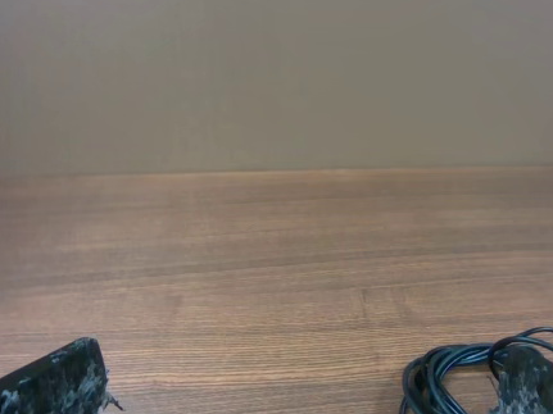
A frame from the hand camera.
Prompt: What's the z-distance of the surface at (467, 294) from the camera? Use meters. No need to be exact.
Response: The depth is 0.37 meters.

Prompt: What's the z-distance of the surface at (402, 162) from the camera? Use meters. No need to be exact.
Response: The depth is 0.63 meters.

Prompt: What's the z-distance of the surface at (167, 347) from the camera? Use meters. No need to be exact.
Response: The depth is 0.33 meters.

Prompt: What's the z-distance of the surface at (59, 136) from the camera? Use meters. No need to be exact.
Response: The depth is 0.61 meters.

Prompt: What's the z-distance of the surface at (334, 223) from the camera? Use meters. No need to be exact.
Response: The depth is 0.49 meters.

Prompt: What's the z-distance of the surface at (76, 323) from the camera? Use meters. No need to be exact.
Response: The depth is 0.36 meters.

